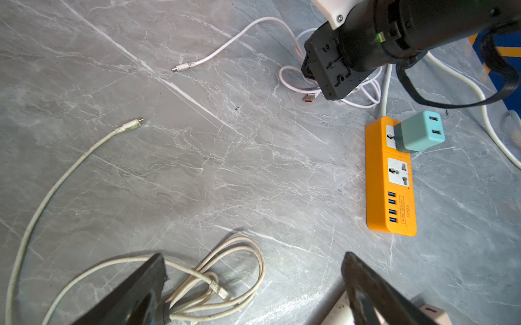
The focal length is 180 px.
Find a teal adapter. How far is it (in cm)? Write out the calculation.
Pixel: (419, 132)
Edges: (410, 117), (423, 150)
Size in the image = sqrt((423 - 410)^2 + (150 - 117)^2) = 35 px
Actual size: about 4.5 cm
Distance from the camera = focal length * actual size / size in the image = 180 * 4.5 / 35 = 23.1 cm
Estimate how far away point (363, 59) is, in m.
0.17
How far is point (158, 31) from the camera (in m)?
0.27
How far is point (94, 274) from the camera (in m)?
0.18
